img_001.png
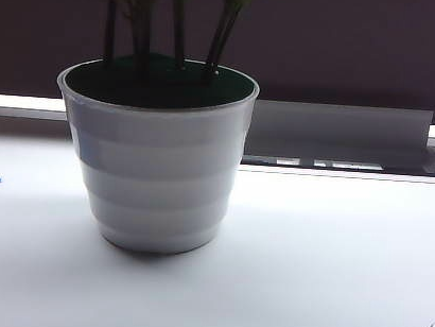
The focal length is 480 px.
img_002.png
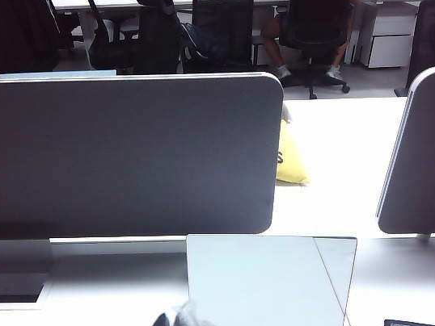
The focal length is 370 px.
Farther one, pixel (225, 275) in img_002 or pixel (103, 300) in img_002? Pixel (103, 300) in img_002.
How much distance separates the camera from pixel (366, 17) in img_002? 398.9cm.
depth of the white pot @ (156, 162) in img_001 34.8cm.
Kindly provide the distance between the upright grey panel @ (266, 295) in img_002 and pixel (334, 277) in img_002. 8.5cm.
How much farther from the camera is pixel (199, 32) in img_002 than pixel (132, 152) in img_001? 263.4cm.
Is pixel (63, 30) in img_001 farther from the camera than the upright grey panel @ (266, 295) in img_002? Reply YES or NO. YES.
